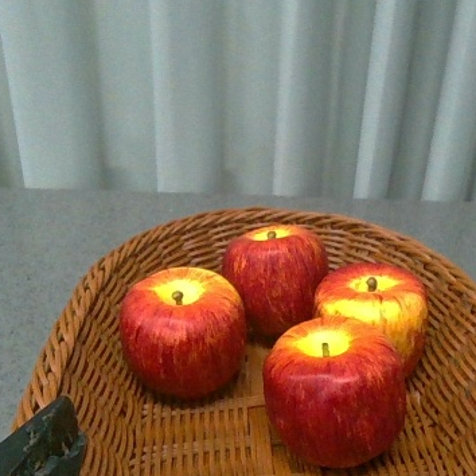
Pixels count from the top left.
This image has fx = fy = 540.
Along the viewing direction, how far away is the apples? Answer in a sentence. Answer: The photo places the apples at a depth of 241 millimeters.
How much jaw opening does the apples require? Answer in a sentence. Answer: To grasp the apples, the gripper must open about 67 millimeters.
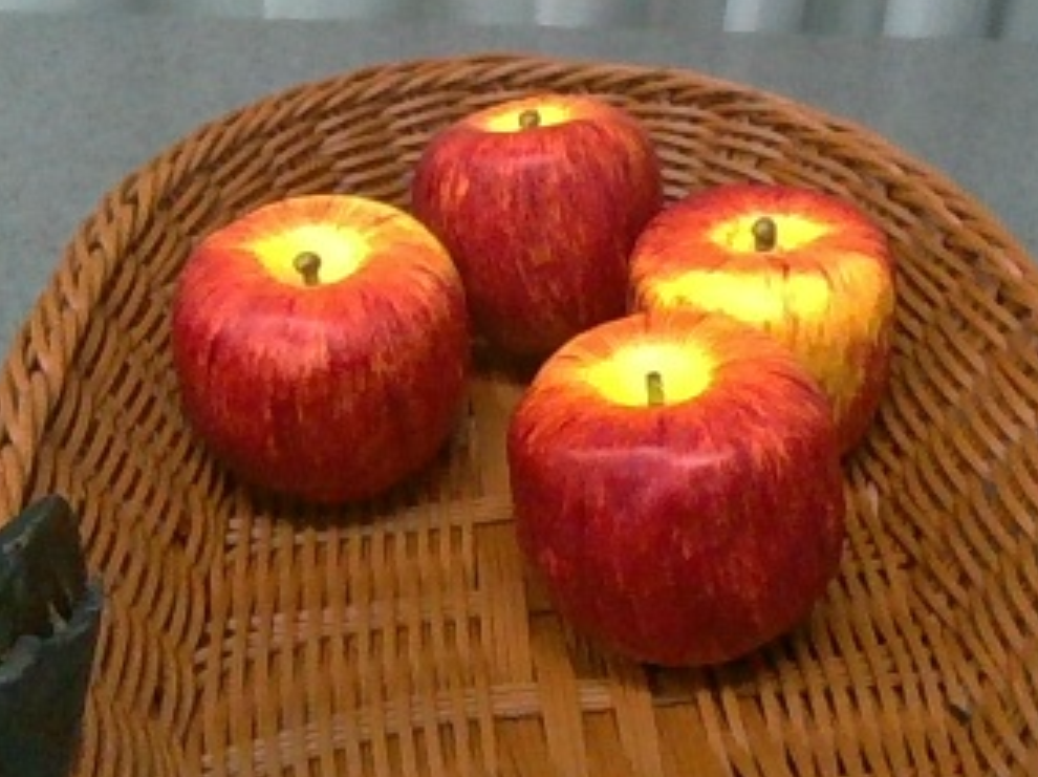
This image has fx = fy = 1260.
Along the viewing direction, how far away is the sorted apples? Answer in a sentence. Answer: The photo places the sorted apples at a depth of 239 millimeters.
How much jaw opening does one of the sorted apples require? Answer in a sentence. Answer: To grasp one of the sorted apples, the gripper must open about 66 millimeters.
